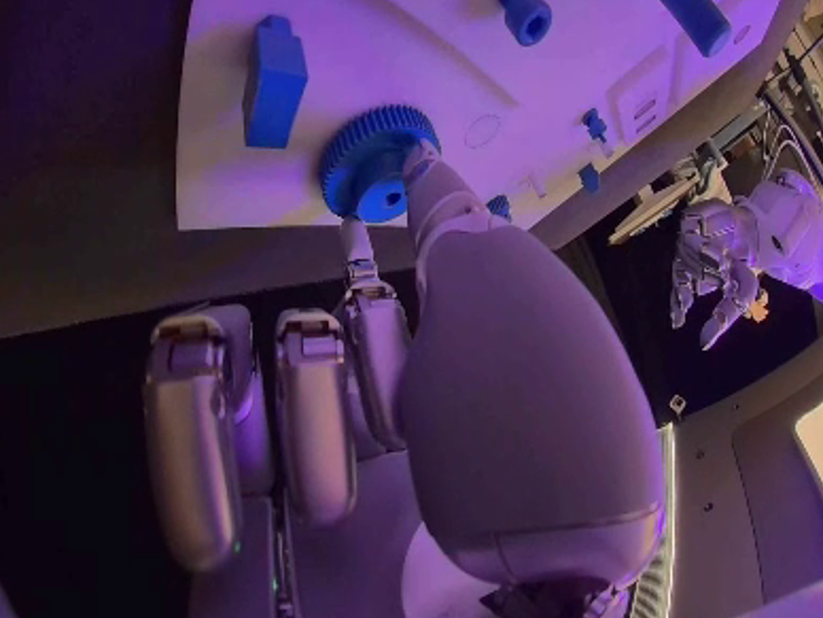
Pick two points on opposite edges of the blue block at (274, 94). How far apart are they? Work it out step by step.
Physical size ≈ 3.2 cm
Endpoints: (267, 147), (285, 17)
Size in pixels = √((285 - 267)² + (147 - 17)²) = 131 px
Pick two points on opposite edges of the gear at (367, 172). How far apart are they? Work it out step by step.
Physical size ≈ 5.3 cm
Endpoints: (342, 216), (407, 107)
Size in pixels = √((407 - 342)² + (216 - 107)²) = 127 px
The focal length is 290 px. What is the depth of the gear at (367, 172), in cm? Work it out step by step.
Depth = focal length · physical size / size in pixels = 290 · 5.3 / 127 = 12.1 cm
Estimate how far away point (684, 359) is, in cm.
201.9
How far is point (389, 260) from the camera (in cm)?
27.1
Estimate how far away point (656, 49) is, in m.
0.14
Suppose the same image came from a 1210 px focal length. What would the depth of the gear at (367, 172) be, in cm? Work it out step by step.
Depth = focal length · physical size / size in pixels = 1210 · 5.3 / 127 = 50.5 cm
